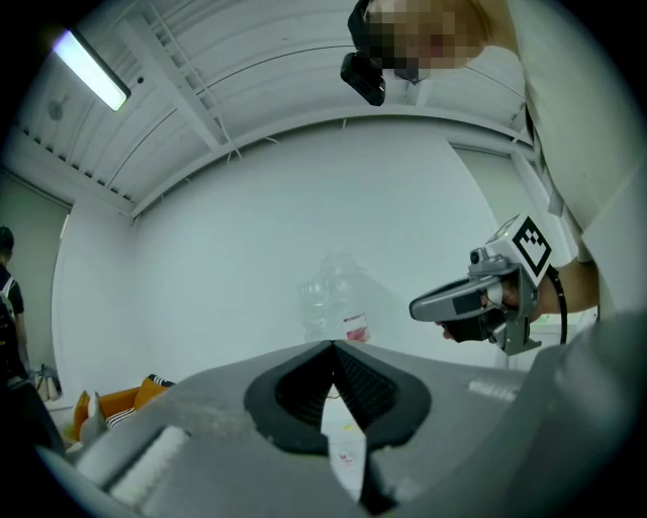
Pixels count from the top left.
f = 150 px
**Question:** I'd like the distance from the camera to the spot at [249, 247]. Report lengths in mm.
**Answer:** 955

**Question:** I'd like the distance from the camera to the spot at [420, 233]. Report lengths in mm.
**Answer:** 796

**Question:** I'd like the distance from the camera to the spot at [294, 176]. Report lengths in mm.
**Answer:** 1001

**Question:** I'd like the distance from the camera to the spot at [330, 156]. Report lengths in mm.
**Answer:** 990

**Question:** I'd like the distance from the camera to the spot at [370, 290]. Report lengths in mm.
**Answer:** 779

**Question:** I'd like the distance from the camera to the spot at [373, 316]. Report lengths in mm.
**Answer:** 750

